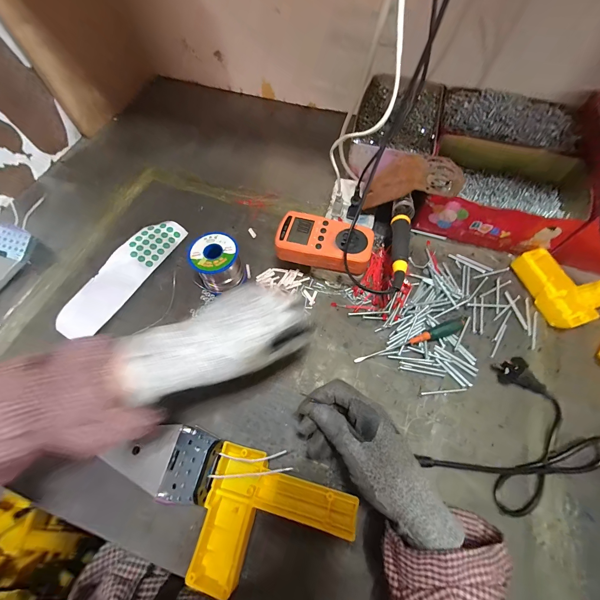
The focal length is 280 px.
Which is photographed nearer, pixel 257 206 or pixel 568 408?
pixel 568 408

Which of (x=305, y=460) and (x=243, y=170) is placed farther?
(x=243, y=170)

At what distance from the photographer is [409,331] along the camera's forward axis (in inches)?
14.75

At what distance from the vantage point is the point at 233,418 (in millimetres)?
339

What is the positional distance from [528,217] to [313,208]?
312mm

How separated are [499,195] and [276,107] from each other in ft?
1.587

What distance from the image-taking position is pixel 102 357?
219 millimetres

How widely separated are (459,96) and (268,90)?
1.259 feet

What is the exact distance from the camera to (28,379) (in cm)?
20.9

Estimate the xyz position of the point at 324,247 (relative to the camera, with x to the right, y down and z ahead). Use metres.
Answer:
(0.032, -0.068, 0.369)

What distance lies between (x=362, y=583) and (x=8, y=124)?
2.650 ft

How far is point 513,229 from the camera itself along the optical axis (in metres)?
0.406

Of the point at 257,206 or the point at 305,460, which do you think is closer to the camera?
the point at 305,460

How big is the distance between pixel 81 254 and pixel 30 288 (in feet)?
0.271

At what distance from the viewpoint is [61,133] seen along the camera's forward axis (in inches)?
21.34

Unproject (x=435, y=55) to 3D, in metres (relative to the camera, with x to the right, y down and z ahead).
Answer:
(0.230, -0.416, 0.481)

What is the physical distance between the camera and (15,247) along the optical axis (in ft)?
1.389

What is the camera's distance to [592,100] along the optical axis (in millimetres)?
459

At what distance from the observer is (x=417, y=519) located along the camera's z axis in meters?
0.218

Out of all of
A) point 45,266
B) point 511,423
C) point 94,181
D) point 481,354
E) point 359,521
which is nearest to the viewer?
point 359,521

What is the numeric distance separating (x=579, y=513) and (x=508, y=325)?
0.684ft

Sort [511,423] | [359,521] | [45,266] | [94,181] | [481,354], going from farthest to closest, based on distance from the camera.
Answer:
1. [94,181]
2. [45,266]
3. [481,354]
4. [511,423]
5. [359,521]

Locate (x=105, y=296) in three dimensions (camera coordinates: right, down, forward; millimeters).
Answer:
(-274, -5, 398)
